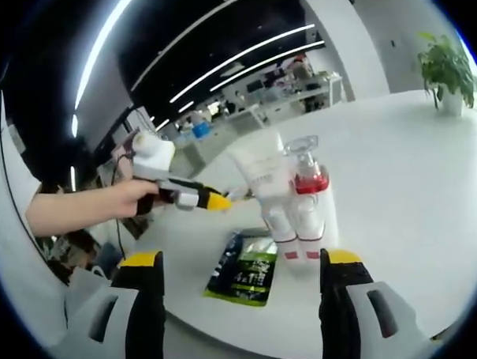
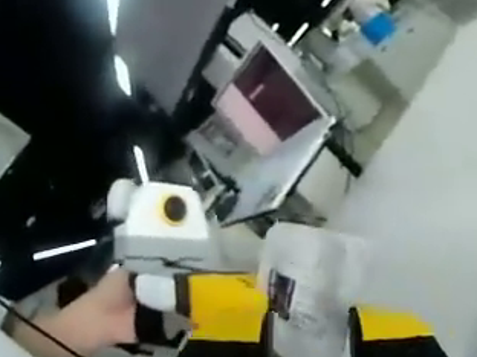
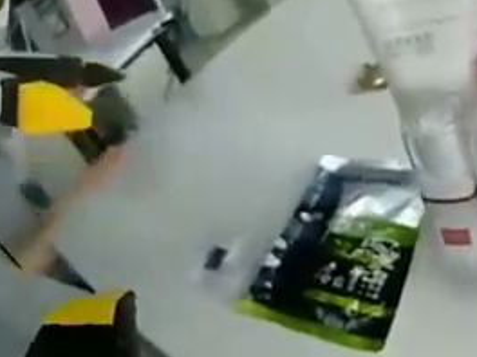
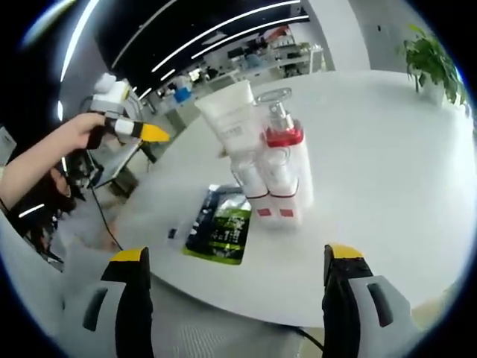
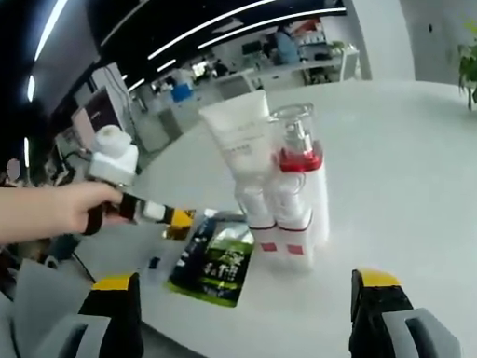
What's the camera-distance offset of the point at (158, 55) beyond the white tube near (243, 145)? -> The point at (158, 55) sits 3578 millimeters further back.
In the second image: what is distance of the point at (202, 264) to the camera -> Somewhere near 277 millimeters.
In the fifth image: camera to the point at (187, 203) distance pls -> Estimated at 411 millimeters.
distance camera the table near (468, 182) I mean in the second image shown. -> Looks like 342 millimeters.
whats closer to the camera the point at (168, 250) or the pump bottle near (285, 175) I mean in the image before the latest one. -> That would be the pump bottle near (285, 175).
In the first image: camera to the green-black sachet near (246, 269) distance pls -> That's 248 millimeters.
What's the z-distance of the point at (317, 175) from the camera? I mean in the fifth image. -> I'd estimate 157 millimeters.
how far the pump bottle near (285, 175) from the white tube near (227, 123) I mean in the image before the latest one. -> About 79 millimeters, straight-line.
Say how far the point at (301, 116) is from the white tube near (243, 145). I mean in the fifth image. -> Close to 59 millimeters.
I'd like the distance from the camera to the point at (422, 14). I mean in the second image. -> Roughly 2007 millimeters from the viewpoint.
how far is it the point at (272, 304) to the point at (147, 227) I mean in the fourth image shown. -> The distance is about 352 millimeters.
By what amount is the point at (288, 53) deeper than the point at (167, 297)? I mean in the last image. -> Roughly 3089 millimeters.
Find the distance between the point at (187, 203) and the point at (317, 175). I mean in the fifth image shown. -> approx 313 millimeters
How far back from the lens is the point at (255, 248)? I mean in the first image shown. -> Its depth is about 282 millimeters.
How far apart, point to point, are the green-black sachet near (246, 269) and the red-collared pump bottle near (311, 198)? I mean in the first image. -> They're about 172 millimeters apart.
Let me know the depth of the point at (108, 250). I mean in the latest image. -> About 372 millimeters from the camera.
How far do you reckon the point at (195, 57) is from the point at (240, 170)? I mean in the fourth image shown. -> Straight line: 4879 millimeters.
